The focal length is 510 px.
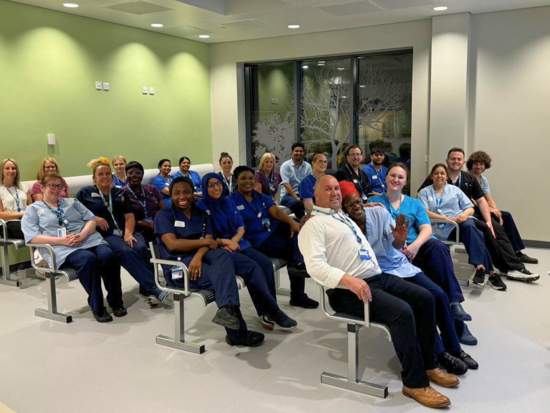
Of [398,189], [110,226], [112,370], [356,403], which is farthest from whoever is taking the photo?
[110,226]

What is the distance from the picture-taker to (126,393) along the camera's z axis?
3.11 m

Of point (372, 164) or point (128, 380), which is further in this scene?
point (372, 164)

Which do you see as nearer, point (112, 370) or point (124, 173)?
point (112, 370)

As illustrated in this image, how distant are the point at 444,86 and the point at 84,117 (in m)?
4.76

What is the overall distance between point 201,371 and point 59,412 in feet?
2.85

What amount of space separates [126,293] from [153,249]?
1.43 m

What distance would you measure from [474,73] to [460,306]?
419cm

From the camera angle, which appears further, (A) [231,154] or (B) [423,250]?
(A) [231,154]

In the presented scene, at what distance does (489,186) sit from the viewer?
624 cm

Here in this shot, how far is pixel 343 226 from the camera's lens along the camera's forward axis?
3075 mm

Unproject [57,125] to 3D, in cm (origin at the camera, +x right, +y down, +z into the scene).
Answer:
(-267, -100, 638)

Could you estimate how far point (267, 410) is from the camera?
113 inches

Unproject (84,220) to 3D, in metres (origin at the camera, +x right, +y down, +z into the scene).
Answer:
(-1.69, 0.12, 4.61)

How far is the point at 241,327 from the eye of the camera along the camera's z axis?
3.73 meters

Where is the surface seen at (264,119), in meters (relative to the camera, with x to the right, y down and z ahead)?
(-0.19, -1.51, 8.92)

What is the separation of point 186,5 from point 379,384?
4.84 m

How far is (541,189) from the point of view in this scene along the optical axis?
659cm

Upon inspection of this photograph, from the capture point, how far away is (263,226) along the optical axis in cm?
440

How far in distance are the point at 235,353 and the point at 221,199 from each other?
1.22 metres

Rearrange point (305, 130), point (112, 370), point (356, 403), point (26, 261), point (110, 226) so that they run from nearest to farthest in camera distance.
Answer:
point (356, 403) → point (112, 370) → point (110, 226) → point (26, 261) → point (305, 130)

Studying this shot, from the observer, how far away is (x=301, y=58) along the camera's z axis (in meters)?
8.17

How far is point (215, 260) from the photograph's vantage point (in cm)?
367
